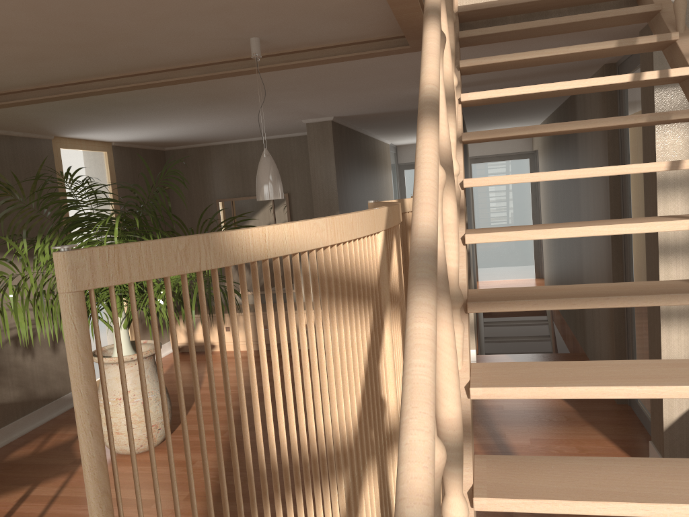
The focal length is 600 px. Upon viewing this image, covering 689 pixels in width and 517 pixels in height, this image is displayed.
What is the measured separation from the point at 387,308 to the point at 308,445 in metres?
2.97

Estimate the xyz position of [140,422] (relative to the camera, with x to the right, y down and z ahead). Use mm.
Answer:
(-1377, 1105, 4025)

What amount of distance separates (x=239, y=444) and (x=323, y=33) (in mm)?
2777

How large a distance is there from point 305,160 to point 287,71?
3.43 meters

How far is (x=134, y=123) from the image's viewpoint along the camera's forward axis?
4954 mm

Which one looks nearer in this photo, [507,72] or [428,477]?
[428,477]

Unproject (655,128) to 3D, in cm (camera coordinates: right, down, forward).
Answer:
(157, -65, 300)

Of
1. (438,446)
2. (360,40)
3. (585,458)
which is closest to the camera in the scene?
(438,446)

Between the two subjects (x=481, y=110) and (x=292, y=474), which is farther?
(x=481, y=110)

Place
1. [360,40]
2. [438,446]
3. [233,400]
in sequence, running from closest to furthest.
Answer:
1. [438,446]
2. [360,40]
3. [233,400]

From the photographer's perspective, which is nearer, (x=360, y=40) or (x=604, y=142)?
(x=360, y=40)

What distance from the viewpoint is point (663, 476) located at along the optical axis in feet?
4.25

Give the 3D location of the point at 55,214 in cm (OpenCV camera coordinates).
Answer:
(-189, -29, 391)

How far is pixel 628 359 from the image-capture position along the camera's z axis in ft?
13.9

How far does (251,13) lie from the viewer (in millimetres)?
2553

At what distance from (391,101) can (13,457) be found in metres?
3.95

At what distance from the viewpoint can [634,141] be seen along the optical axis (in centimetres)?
379

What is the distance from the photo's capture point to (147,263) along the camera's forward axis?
30.5 inches

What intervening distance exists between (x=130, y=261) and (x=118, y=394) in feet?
11.8

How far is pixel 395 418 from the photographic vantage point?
1382mm

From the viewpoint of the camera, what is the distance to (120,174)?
6.28m

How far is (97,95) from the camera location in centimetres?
364

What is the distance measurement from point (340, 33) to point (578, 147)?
10.3 ft
